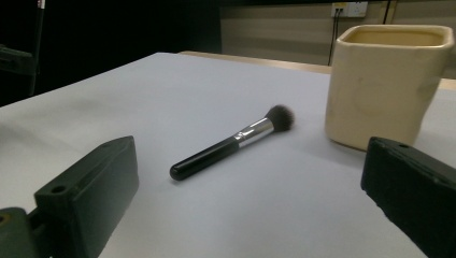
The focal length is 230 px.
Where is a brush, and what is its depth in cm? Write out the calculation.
Position in the image: (231, 142)
Edges: (170, 170), (292, 113)
Size in the image = √((292 − 170)² + (170 − 113)²) = 135 px
True size ≈ 15.5 cm
Depth = focal length × true size / size in the image = 230 × 15.5 / 135 = 26.4 cm
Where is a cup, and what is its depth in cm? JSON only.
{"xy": [384, 85], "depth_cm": 19.4}
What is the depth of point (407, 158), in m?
0.072
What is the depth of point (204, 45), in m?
1.447
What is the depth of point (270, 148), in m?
0.261
